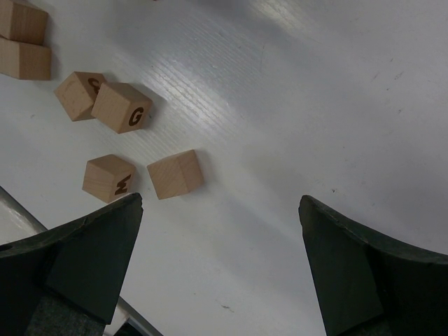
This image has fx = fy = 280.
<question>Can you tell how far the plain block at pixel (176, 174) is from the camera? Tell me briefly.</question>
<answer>About 21.1 centimetres.</answer>
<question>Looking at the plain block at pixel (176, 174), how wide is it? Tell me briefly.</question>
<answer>4.0 centimetres</answer>
